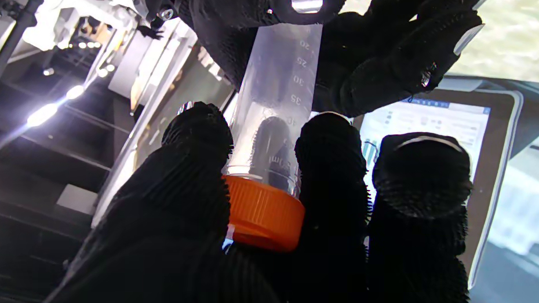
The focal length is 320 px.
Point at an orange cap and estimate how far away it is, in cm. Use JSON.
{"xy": [266, 219], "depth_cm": 10.3}
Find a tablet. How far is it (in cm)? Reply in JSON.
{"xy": [474, 115], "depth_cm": 65.6}
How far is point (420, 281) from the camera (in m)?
0.094
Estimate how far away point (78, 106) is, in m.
4.787
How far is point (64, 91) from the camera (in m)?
4.672
